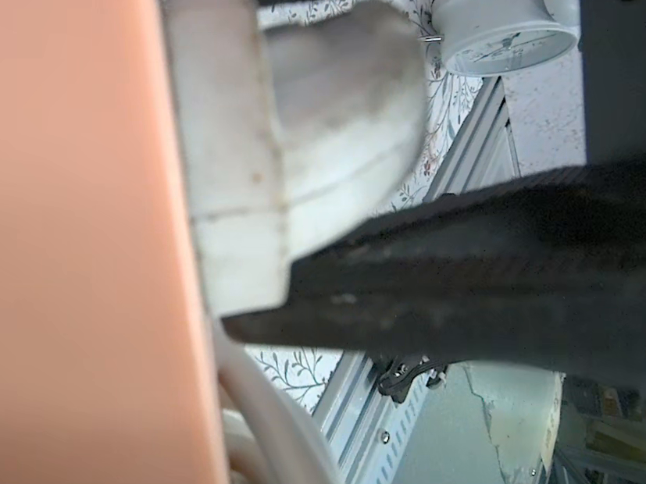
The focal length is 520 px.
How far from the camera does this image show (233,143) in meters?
0.06

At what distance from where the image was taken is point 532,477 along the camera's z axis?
2.686 ft

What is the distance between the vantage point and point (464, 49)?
1.599 ft

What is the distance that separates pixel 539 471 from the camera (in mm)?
845

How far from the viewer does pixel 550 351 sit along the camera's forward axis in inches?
3.15

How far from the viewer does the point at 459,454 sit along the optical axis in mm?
598

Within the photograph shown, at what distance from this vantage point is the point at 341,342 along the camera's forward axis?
7.7 centimetres

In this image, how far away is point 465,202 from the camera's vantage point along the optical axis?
9.3 centimetres
